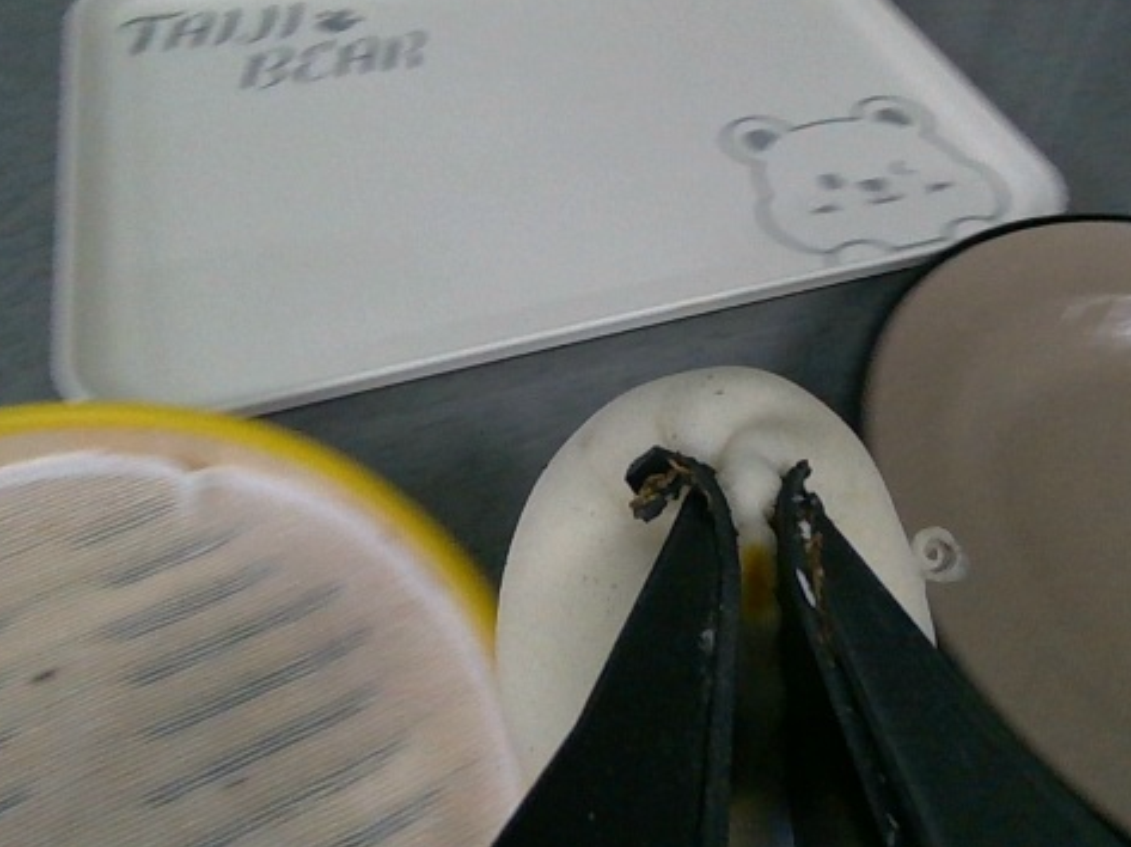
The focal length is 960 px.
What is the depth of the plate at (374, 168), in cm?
39.7
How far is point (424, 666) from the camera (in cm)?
21.5
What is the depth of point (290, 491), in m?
0.22
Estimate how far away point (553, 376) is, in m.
0.32
